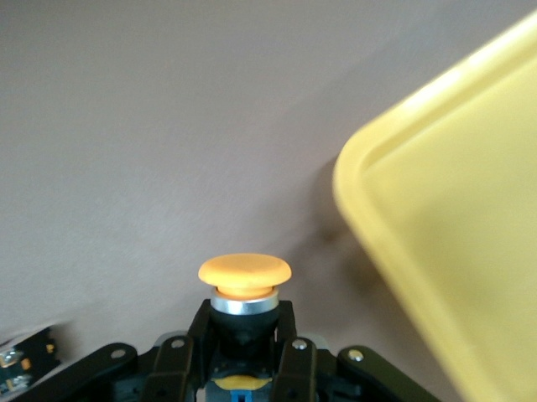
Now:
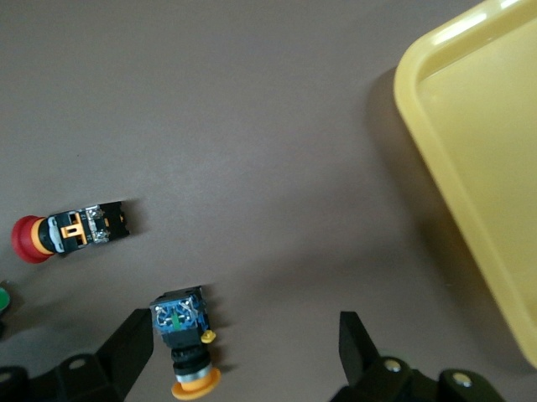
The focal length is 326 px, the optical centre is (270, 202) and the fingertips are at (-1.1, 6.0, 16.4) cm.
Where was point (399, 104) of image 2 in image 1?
[344, 203]
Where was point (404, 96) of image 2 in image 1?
[348, 193]
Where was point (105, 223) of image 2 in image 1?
[23, 366]
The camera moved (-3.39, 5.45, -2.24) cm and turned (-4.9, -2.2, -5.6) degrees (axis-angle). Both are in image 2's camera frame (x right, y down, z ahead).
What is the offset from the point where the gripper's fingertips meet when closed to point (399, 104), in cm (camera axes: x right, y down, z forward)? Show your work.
Same point in image 1: (344, 203)
Lens distortion: small
With the camera's turn undone = (344, 203) rotated by (4.9, 2.2, 5.6) degrees = (358, 183)
Disparity in y = 183 − 104 = 79 px
Pixels from centre = 183 − 202 = -19 px
Depth = (focal length × move down − pixels from centre × move ahead) / disparity = (326 × 5.45 − (-19) × (-2.24)) / 79 = (1776.7 − 42.56) / 79 = 1734.14 / 79 = 22.0 cm
Right of the camera = (x − centre x) × depth / focal length = (399 − 270) × 22.0 / 326 = 8.7 cm
Down from the camera = (y − centre y) × depth / focal length = (104 − 202) × 22.0 / 326 = -6.6 cm
From the fingertips = (right, down, depth) − fingertips = (8.7, -6.6, 22.0) − (-1.1, 6.0, 16.4) = (9.8, -12.6, 5.6) cm
Is that point where the fingertips would close? no
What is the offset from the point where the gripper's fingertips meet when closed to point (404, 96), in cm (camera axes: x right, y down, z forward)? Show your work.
Same point in image 1: (348, 193)
Lens distortion: small
With the camera's turn undone = (348, 193) rotated by (4.9, 2.2, 5.6) degrees = (364, 173)
Disparity in y = 173 − 96 = 77 px
Pixels from centre = 173 − 202 = -29 px
Depth = (focal length × move down − pixels from centre × move ahead) / disparity = (326 × 5.45 − (-29) × (-2.24)) / 77 = (1776.7 − 64.96) / 77 = 1711.74 / 77 = 22.2 cm
Right of the camera = (x − centre x) × depth / focal length = (404 − 270) × 22.2 / 326 = 9.1 cm
Down from the camera = (y − centre y) × depth / focal length = (96 − 202) × 22.2 / 326 = -7.2 cm
From the fingertips = (right, down, depth) − fingertips = (9.1, -7.2, 22.2) − (-1.1, 6.0, 16.4) = (10.2, -13.2, 5.8) cm
Is that point where the fingertips would close? no
